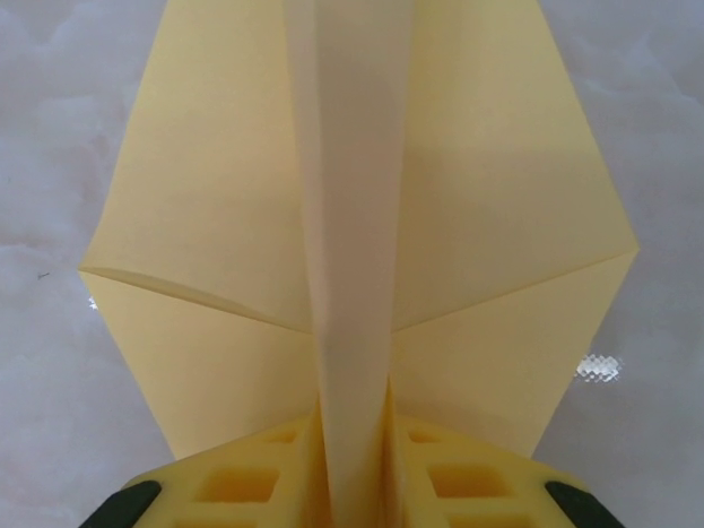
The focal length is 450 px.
Depth of pixel (479,132) from the viewer?
Answer: Approximately 9.9 centimetres.
Give me the direct distance from pixel (672,494) to pixel (245,383).
Answer: Close to 9.5 centimetres.
What distance is pixel (81,285) from the camera at?
Answer: 9.7 centimetres from the camera.
Find the real distance, not the image one, between pixel (435,287) and pixel (81,285).
Answer: About 7.8 centimetres apart.
Distance between pixel (90,403) and pixel (479,132) please
Answer: Somewhere around 10.4 centimetres.
For this image, determine the depth of pixel (435,287).
Answer: Roughly 9.9 centimetres.
Please report the distance between the lens and pixel (657,390).
Answer: About 9.6 centimetres.
